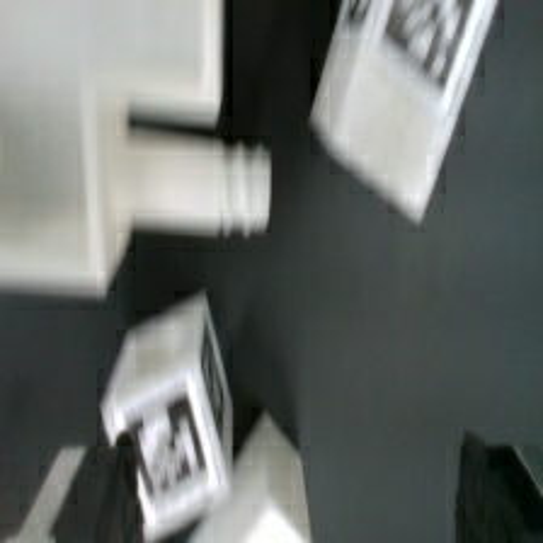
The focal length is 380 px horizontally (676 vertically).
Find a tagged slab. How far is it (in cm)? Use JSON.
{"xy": [401, 93], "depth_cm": 10.4}
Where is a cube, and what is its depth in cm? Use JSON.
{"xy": [166, 413], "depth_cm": 11.7}
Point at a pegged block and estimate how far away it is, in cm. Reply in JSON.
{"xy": [207, 185], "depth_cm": 11.3}
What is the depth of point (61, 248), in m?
0.110
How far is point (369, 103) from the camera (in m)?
0.104
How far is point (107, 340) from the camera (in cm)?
14.2
